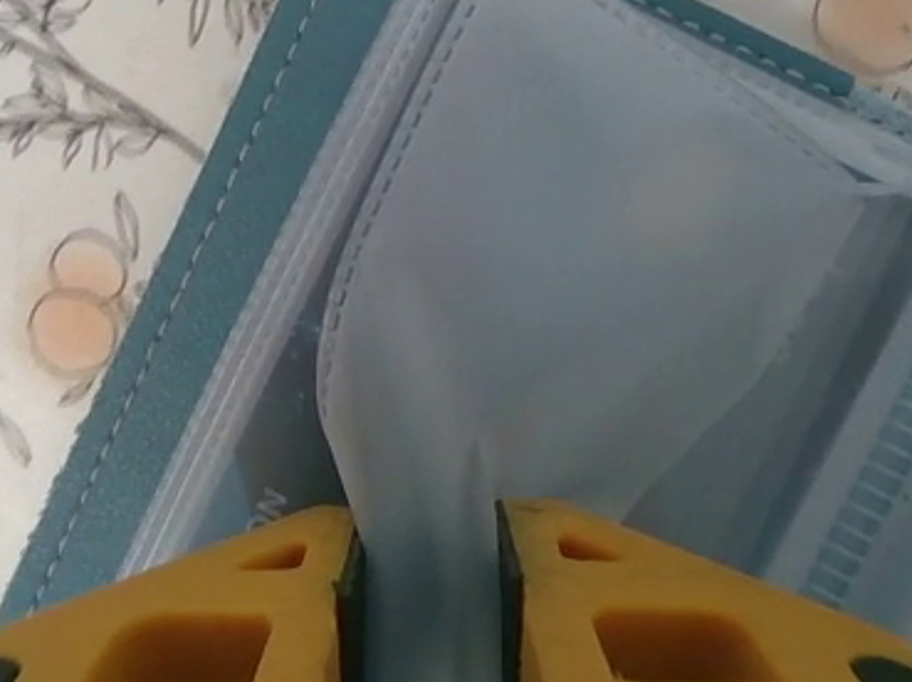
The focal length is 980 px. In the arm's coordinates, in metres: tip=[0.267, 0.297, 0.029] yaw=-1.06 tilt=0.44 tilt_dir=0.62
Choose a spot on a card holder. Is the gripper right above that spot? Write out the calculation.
Card holder: at (196, 332)
Going straight down, the gripper lands at: (431, 553)
Gap right in the picture ≈ -0.027 m
Gap up in the picture ≈ 0.020 m
Picture right, in the arm's axes = (cos(yaw), sin(yaw)) = (cos(-1.06), sin(-1.06)) = (0.489, -0.872)
Picture up, in the arm's axes = (-sin(yaw), cos(yaw)) = (0.872, 0.489)
Move = gap right × picture right + gap up × picture up = -0.027 × (0.489, -0.872) + 0.020 × (0.872, 0.489) = (0.004, 0.033) m
New position = tip + move = (0.267, 0.297) + (0.004, 0.033) = (0.271, 0.330) m
Length of the move = √(0.004² + 0.033²) = 0.033 m
Lined up (within 0.02 m)? 0.033 ≥ 0.02, so no
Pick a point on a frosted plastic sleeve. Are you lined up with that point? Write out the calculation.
Frosted plastic sleeve: at (621, 250)
Going straight down, the gripper lands at: (431, 553)
Gap right in the picture ≈ 0.018 m
Gap up in the picture ≈ 0.029 m
Picture right, in the arm's axes = (cos(yaw), sin(yaw)) = (cos(-1.06), sin(-1.06)) = (0.489, -0.872)
Picture up, in the arm's axes = (-sin(yaw), cos(yaw)) = (0.872, 0.489)
Move = gap right × picture right + gap up × picture up = 0.018 × (0.489, -0.872) + 0.029 × (0.872, 0.489) = (0.034, -0.002) m
New position = tip + move = (0.267, 0.297) + (0.034, -0.002) = (0.301, 0.295) m
Length of the move = √(0.034² + (-0.002)²) = 0.034 m
Lined up (within 0.02 m)? 0.034 ≥ 0.02, so no
